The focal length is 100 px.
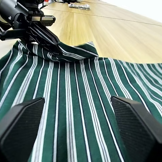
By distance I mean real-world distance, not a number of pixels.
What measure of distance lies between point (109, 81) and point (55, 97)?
108mm

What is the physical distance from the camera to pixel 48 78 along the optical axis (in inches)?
7.56

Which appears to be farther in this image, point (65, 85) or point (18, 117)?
point (65, 85)

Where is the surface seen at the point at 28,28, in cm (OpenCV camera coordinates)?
(-10.3, -10.3, 20.9)

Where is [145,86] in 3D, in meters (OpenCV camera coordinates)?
(0.129, 0.011, 0.203)

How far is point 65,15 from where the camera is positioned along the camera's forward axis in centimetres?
56.2

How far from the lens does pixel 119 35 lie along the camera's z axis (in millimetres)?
419

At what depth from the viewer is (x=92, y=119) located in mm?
141

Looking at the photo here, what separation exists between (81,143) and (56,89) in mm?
94

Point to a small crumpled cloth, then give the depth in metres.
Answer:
(78, 6), 0.759 metres

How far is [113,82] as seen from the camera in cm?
20.3

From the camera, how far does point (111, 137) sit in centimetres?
12.6

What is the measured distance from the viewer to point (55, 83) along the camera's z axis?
0.607 feet

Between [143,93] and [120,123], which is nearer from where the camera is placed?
[120,123]

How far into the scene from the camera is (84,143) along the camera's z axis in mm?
119

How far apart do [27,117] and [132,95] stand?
0.170 meters

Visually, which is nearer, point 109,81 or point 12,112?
point 12,112

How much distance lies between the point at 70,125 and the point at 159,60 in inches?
12.59
